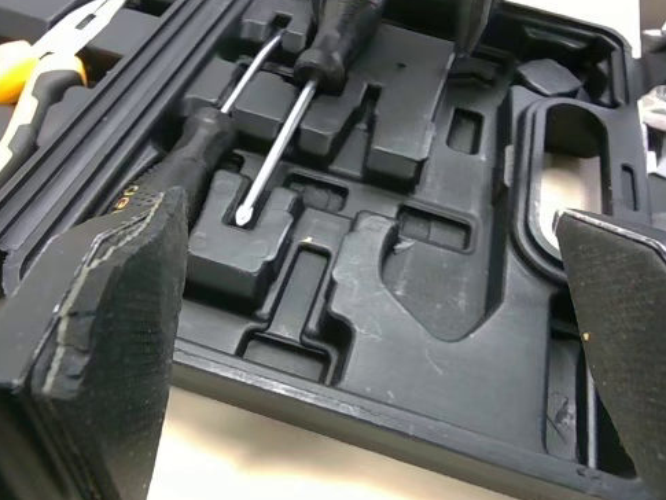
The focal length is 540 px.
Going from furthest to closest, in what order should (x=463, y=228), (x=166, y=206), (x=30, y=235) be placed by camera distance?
(x=463, y=228) > (x=30, y=235) > (x=166, y=206)

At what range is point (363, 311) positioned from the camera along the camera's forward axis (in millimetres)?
171

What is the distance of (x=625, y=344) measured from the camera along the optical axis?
7.9 cm

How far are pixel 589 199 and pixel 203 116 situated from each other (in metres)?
0.165

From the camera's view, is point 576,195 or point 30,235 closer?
point 30,235

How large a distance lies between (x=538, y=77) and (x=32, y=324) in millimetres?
257

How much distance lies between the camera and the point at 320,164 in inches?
8.55

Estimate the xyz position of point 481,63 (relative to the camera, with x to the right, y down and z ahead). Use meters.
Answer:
(0.075, -0.094, 0.272)

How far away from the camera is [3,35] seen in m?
0.237

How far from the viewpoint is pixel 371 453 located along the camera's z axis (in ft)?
0.526

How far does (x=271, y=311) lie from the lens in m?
0.177

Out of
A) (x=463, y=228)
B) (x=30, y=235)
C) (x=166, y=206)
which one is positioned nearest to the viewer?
(x=166, y=206)

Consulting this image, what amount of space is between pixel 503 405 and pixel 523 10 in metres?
0.209

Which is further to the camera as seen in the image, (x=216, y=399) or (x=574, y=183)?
(x=574, y=183)

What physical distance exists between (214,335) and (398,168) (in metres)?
0.096

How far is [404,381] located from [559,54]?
0.205 metres

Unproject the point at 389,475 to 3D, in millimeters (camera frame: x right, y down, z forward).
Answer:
(16, 66, 156)

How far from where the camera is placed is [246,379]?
14.5 centimetres

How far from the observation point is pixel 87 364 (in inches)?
2.27

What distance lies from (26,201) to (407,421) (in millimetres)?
134

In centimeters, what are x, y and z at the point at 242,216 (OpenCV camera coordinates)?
(-3.2, -1.2, 18.8)

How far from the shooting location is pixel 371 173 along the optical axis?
0.215 m
